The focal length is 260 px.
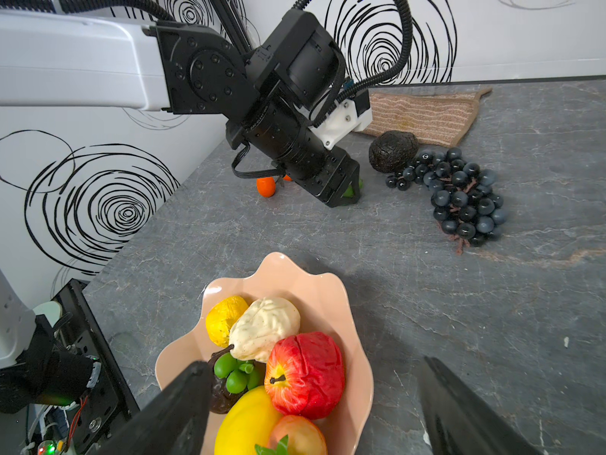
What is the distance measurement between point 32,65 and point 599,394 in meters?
0.481

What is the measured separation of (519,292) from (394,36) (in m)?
0.521

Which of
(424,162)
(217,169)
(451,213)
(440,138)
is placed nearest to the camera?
(451,213)

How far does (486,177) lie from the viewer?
287 mm

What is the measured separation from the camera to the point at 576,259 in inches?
9.80

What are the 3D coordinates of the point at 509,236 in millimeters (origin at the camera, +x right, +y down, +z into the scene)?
(243, 9, 287)

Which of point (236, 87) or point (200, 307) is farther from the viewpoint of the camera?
point (200, 307)

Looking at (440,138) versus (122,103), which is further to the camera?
(440,138)

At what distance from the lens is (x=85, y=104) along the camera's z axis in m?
0.201

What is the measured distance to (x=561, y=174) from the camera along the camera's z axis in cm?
30.0

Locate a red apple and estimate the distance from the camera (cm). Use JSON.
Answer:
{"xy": [303, 374], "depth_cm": 21.6}

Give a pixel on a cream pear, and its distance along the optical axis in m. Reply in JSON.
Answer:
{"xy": [265, 327], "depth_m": 0.263}

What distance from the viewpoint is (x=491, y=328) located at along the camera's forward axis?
0.248 metres

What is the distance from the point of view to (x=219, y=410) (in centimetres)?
26.8

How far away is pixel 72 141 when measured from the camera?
574 mm

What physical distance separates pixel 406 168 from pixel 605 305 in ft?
0.794

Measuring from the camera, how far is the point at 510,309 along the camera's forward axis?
0.818 ft

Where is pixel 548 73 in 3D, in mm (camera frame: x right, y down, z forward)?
(421, -246, 413)

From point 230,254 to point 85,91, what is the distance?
305mm
